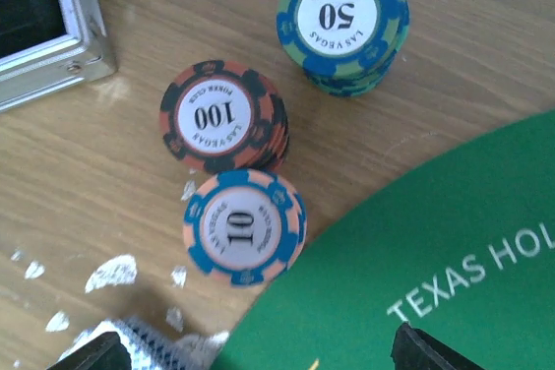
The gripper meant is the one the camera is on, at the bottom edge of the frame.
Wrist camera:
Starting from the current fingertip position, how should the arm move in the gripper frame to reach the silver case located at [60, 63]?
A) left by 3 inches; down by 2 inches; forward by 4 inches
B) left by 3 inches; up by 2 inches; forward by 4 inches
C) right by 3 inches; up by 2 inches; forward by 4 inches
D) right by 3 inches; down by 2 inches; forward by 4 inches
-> B) left by 3 inches; up by 2 inches; forward by 4 inches
